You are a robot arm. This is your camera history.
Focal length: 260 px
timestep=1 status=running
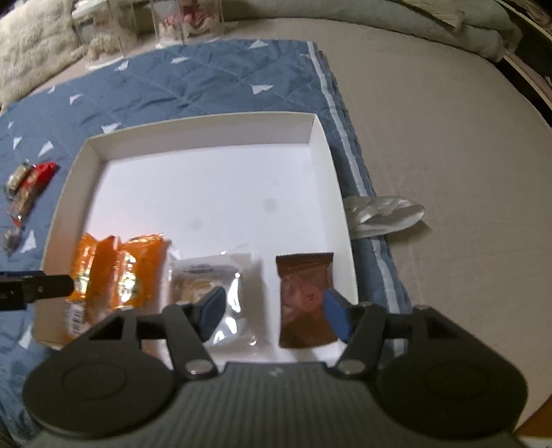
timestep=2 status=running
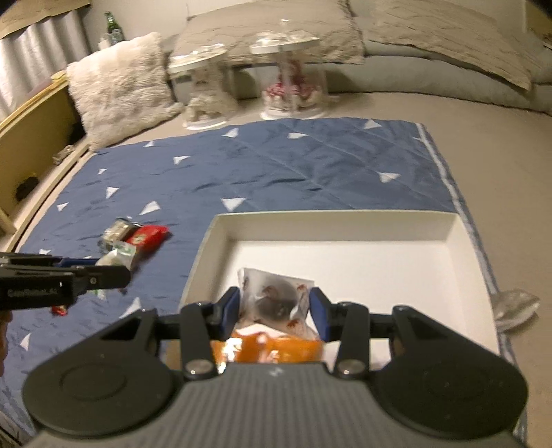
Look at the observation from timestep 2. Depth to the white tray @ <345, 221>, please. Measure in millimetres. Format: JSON {"answer_mm": 308}
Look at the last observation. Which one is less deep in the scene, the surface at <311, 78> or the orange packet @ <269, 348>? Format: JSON {"answer": "orange packet @ <269, 348>"}
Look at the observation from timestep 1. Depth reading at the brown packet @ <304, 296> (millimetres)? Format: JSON {"answer_mm": 231}
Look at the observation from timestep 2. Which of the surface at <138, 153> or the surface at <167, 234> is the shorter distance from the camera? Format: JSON {"answer": "surface at <167, 234>"}
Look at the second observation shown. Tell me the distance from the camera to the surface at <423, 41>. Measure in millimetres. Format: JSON {"answer_mm": 566}
